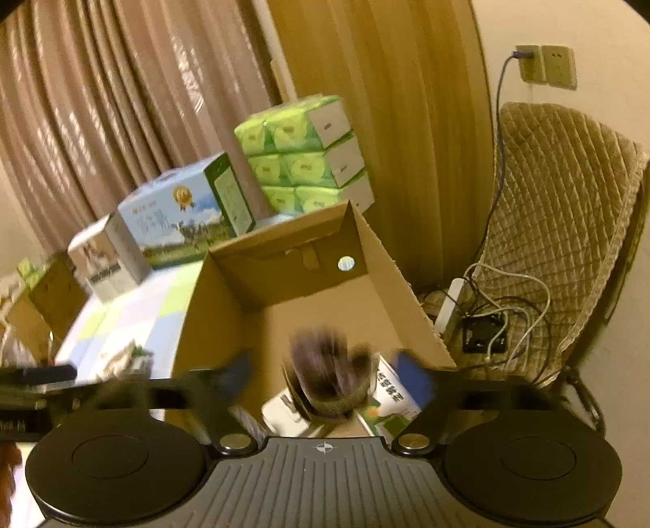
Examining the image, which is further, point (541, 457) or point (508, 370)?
point (508, 370)

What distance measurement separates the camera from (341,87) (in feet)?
1.935

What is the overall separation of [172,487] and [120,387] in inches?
1.72

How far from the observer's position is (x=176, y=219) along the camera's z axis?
24.09 inches

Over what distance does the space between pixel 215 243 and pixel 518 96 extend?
0.806 m

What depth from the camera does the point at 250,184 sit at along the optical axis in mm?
761

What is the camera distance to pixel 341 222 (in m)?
0.414

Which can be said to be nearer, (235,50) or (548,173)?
(548,173)

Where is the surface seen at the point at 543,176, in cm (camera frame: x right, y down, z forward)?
(46.5, -22.3, 49.6)

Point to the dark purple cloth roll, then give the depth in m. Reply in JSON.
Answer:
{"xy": [329, 374], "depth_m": 0.121}

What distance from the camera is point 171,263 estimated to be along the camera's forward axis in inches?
27.25

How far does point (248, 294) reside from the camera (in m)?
0.460

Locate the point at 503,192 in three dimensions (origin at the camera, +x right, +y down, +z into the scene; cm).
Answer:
(45.5, -22.6, 65.7)

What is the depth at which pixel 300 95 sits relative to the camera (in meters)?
0.591

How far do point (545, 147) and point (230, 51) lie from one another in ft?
4.536

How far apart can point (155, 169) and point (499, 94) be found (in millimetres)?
1531

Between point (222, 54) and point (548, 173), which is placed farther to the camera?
point (222, 54)

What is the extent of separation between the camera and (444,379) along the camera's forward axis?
8.5cm

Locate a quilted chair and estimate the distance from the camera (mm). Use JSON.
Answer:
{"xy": [565, 211], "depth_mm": 456}
